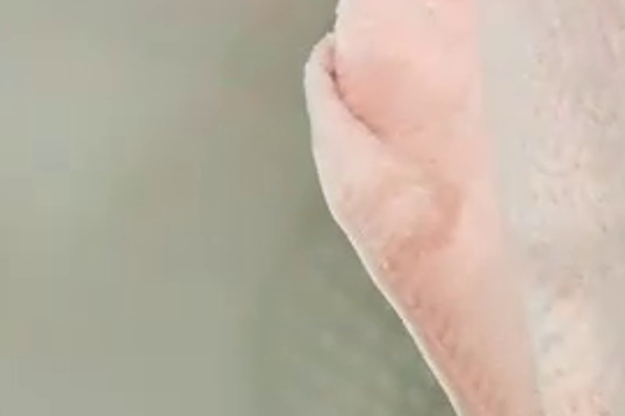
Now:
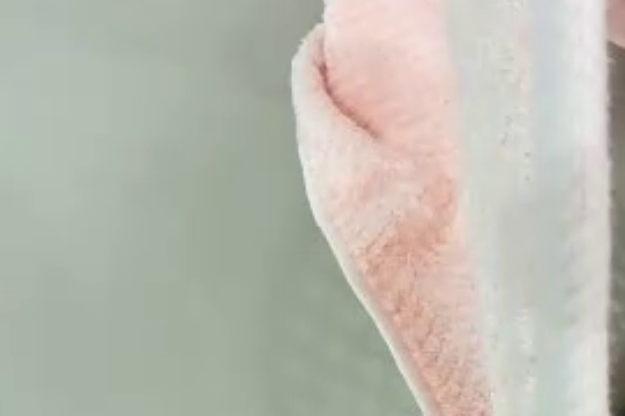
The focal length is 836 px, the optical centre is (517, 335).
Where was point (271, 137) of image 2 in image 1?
[275, 137]
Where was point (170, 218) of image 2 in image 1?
[174, 208]
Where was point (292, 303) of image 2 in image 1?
[285, 295]
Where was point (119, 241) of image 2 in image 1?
[124, 228]
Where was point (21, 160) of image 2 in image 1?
[34, 145]
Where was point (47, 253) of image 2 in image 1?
[53, 235]
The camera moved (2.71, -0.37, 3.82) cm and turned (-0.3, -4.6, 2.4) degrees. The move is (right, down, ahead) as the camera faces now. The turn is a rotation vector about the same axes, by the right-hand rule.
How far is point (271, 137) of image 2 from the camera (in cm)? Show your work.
Same point in image 1: (275, 137)
Lens distortion: too large to triangulate
Depth ≈ 44.5 cm
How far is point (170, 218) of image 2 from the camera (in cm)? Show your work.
Same point in image 1: (174, 208)
Lens distortion: too large to triangulate
Depth ≈ 44.2 cm
